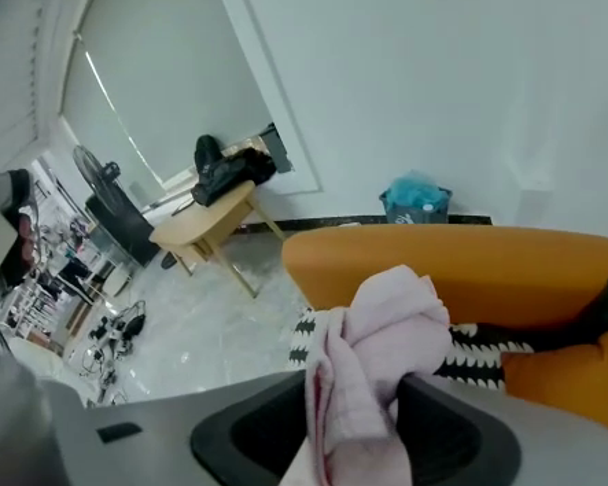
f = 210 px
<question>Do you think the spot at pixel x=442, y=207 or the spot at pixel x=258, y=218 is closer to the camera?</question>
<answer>spot at pixel x=442, y=207</answer>
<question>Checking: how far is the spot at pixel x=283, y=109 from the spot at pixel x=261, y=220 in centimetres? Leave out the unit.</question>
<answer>82.2</answer>
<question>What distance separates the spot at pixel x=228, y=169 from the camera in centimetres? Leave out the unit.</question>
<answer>110.3</answer>
